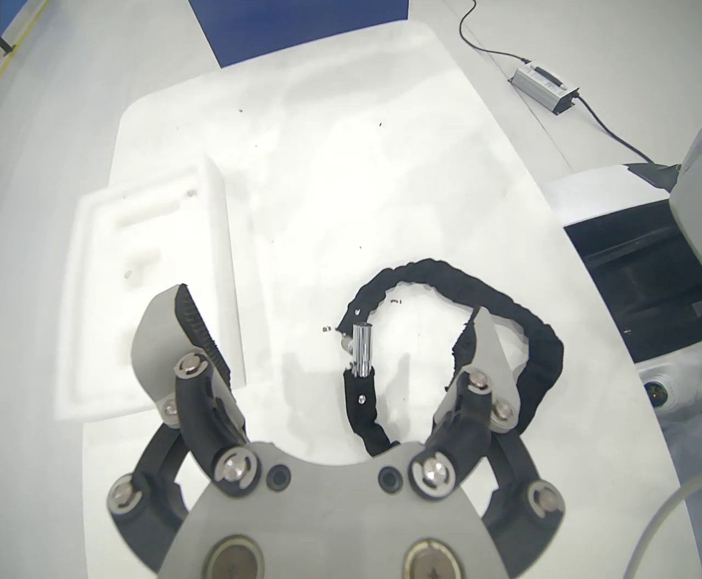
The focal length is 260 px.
How far does the surface at (508,244) lie from the point of view of this shot (centimeters)? Answer: It's roughly 29.0 cm from the lens.
How far does the power brick near (543,88) lie from the point of view of this shot (centimeters)? Answer: It's roughly 104.1 cm from the lens.
How far does the surface at (488,23) lie from the point of view of this shot (centimeters)? Answer: It's roughly 130.7 cm from the lens.
How far does the surface at (315,544) lie from the point of view of this shot (centimeters)? Answer: It's roughly 4.9 cm from the lens.
